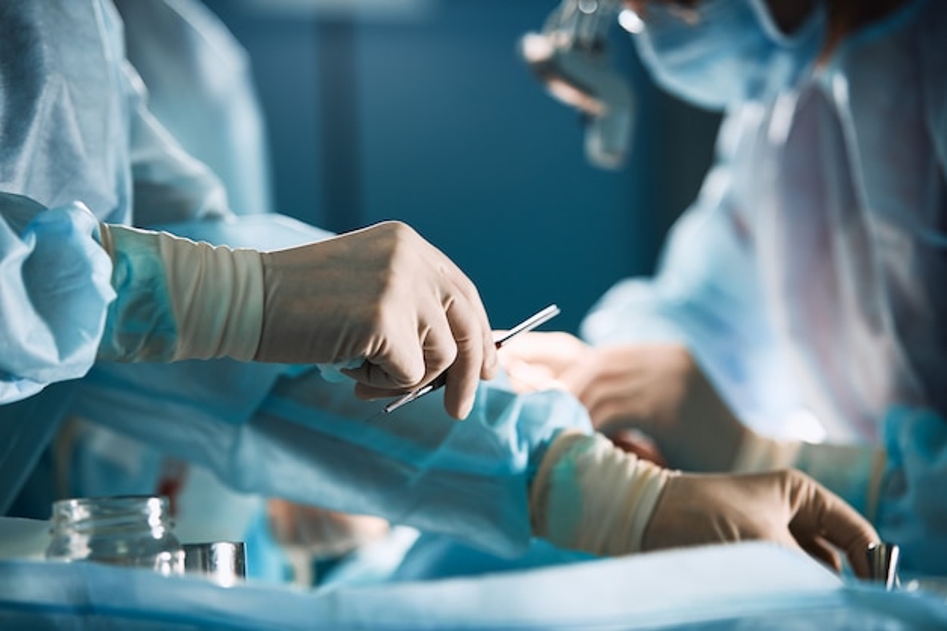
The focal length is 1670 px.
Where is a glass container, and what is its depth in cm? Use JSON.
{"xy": [117, 533], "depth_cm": 90.6}
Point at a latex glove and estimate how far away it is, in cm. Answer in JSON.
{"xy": [303, 307], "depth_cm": 96.7}
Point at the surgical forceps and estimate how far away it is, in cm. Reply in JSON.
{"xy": [496, 342], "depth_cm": 109.9}
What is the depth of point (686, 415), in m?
1.412
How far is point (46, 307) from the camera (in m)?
0.911
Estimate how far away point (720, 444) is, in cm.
140.0
